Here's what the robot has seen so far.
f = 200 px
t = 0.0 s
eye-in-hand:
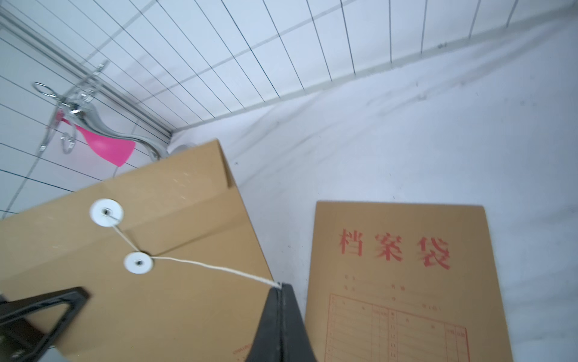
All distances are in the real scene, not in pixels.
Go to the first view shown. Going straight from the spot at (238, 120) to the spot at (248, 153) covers fourteen centimetres.
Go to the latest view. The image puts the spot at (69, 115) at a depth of forty-five centimetres.
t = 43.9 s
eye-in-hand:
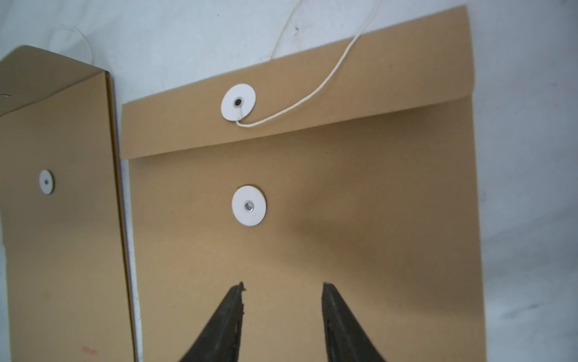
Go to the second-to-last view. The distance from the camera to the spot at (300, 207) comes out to forty-one centimetres.
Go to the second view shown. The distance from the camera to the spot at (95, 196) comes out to twenty centimetres.
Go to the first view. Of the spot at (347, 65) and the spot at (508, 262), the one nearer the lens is the spot at (508, 262).
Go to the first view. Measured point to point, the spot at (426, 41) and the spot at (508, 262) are thirty-eight centimetres apart.
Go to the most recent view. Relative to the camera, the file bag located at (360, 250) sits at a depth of twelve centimetres.
